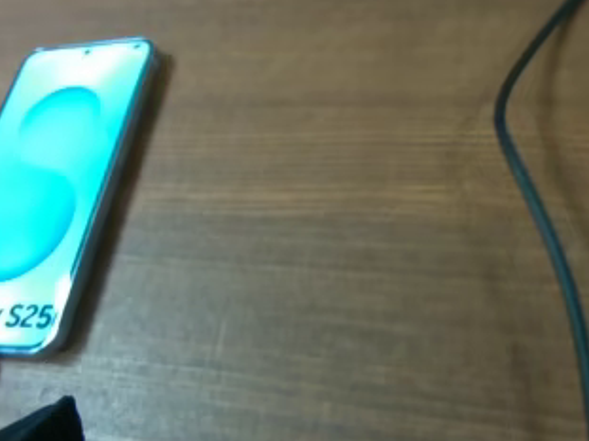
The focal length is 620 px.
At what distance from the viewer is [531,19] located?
240mm

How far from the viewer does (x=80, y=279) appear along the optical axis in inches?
9.22

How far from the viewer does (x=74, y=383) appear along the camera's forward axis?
220 mm

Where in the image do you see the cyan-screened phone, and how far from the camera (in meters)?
(25, 195), 0.258 meters

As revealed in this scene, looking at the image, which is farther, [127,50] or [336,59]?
[127,50]

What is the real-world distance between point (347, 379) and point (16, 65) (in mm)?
233

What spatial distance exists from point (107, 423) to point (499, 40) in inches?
7.92

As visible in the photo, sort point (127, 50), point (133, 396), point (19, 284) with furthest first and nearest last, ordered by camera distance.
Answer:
point (127, 50), point (19, 284), point (133, 396)

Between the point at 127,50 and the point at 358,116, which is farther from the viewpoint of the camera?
the point at 127,50

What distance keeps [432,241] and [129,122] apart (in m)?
0.138

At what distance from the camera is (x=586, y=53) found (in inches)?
8.83

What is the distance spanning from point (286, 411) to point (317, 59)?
146mm

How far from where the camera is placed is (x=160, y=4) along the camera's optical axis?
1.017 feet

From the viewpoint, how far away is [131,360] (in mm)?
218

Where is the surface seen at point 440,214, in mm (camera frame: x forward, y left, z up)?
(209, -51, 2)

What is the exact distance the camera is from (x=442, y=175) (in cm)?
21.7

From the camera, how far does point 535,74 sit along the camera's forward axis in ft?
0.743

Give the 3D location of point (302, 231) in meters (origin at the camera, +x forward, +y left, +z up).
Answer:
(0.222, -0.004, -0.004)
